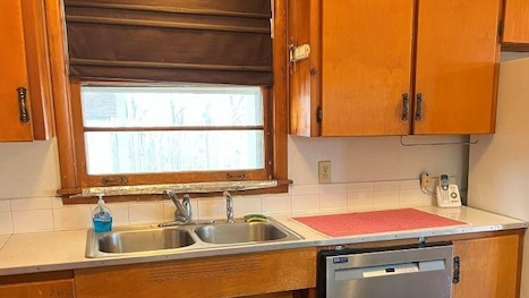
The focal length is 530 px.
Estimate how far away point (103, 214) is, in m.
2.254
